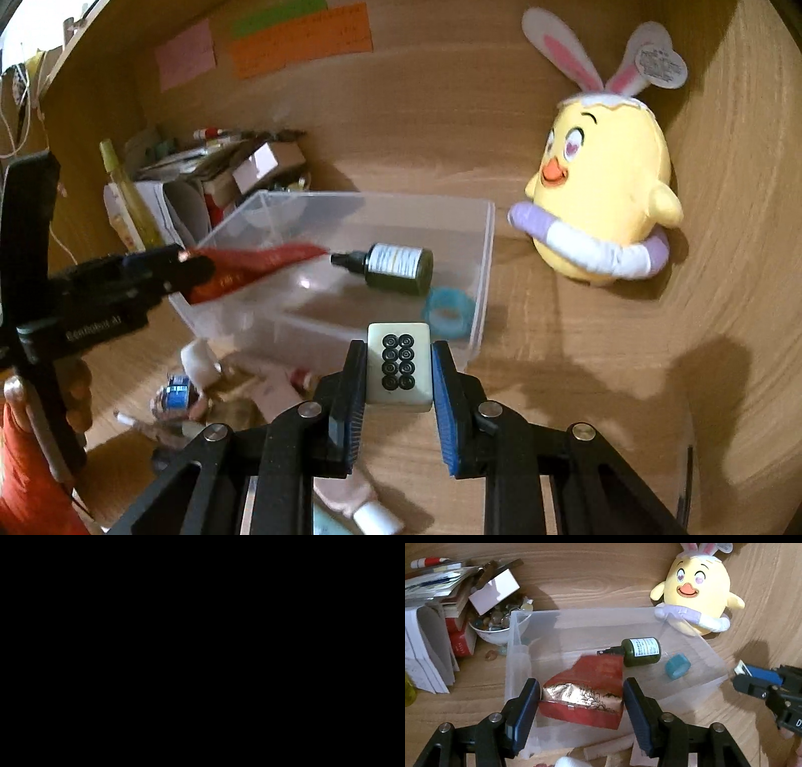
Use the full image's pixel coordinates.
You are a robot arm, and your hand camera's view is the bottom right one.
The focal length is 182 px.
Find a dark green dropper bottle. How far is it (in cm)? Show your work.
Position in the image: (641, 652)
Opposite edges: (631, 638), (633, 666)
Span in the image = sqrt((633 - 631)^2 + (666 - 638)^2) = 28 px
Real span ≈ 4.0 cm
Depth = focal length * real span / span in the image = 182 * 4.0 / 28 = 26.0 cm
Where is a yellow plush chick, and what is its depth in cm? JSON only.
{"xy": [697, 599], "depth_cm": 28.6}
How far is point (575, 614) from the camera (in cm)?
24.7
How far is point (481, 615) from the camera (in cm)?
23.9
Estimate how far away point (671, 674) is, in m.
0.246
